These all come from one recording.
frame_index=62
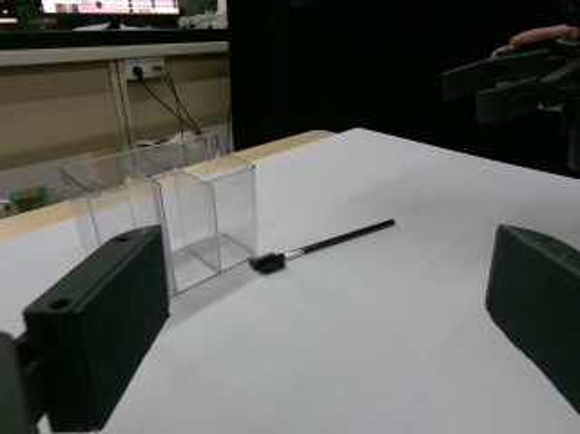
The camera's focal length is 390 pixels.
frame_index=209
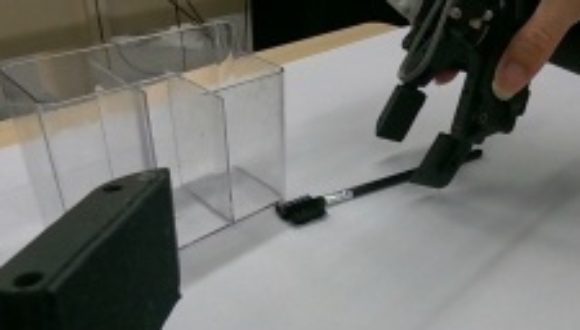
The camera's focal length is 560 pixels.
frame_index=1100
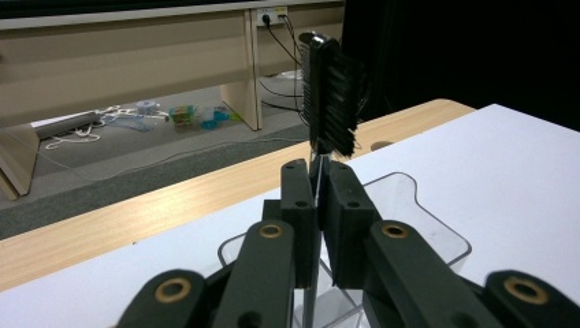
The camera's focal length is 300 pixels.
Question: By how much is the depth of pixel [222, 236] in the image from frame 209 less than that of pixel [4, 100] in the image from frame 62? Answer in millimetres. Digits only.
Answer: 1048

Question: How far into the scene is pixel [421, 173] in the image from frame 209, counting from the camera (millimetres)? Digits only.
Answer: 341

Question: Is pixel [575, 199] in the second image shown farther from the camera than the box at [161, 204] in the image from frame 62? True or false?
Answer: true

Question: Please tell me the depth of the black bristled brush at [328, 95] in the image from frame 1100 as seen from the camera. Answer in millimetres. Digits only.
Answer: 88

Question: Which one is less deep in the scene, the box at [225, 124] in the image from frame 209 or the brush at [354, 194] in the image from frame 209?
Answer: box

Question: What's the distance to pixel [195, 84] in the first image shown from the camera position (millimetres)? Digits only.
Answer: 1816

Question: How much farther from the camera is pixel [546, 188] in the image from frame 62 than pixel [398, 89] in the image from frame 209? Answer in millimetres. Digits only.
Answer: 126

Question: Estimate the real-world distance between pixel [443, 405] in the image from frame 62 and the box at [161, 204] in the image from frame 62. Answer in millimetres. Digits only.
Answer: 215

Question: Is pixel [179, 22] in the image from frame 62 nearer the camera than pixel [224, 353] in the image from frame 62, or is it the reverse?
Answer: pixel [224, 353] in the image from frame 62

